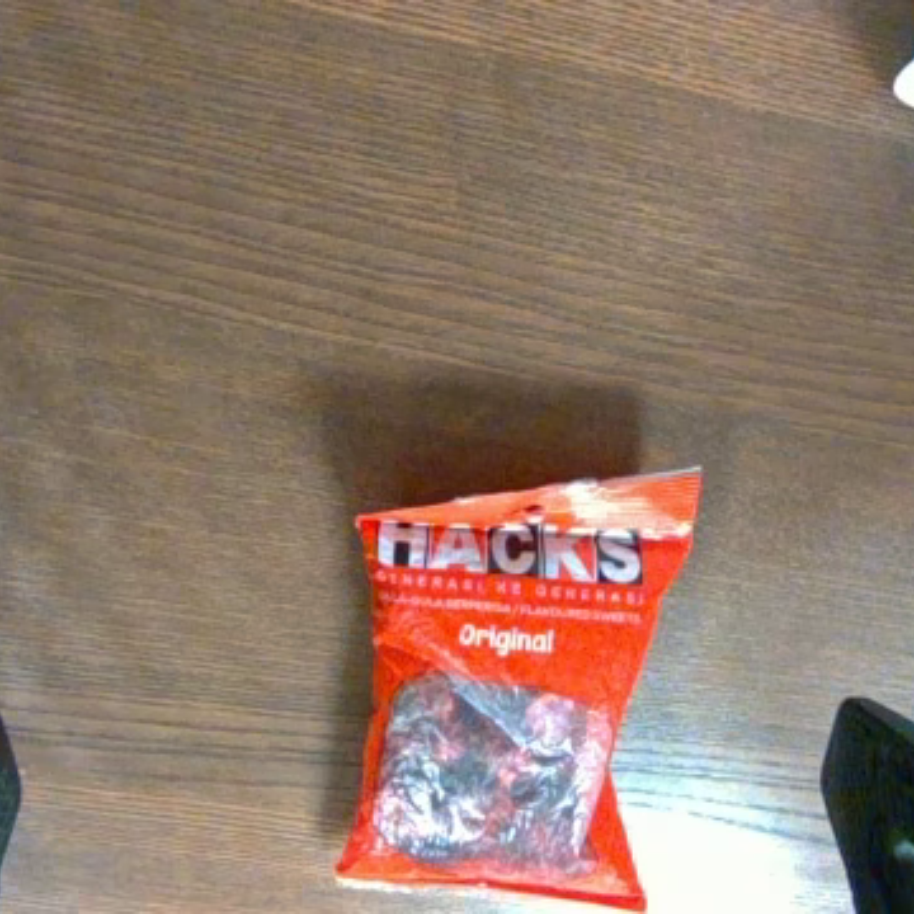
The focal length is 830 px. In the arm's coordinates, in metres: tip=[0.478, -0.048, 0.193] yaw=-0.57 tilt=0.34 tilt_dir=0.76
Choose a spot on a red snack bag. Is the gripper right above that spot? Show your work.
Red snack bag: at (516, 575)
Spot straight below the gripper: (376, 482)
Gap right in the image ≈ 0.044 m
Gap up in the image ≈ -0.026 m
Image right, in the arm's axes = (cos(yaw), sin(yaw)) = (cos(-0.57), sin(-0.57)) = (0.842, -0.540)
Image up, in the arm's axes = (-sin(yaw), cos(yaw)) = (0.540, 0.842)
Move = gap right × image right + gap up × image up = 0.044 × (0.842, -0.540) + (-0.026) × (0.540, 0.842) = (0.023, -0.046) m
Target = tip + move = (0.478, -0.048) + (0.023, -0.046) = (0.501, -0.094) m
Distance to move = √(0.023² + (-0.046)²) = 0.051 m
Lined up (within 0.02 m)? 0.051 ≥ 0.02, so no
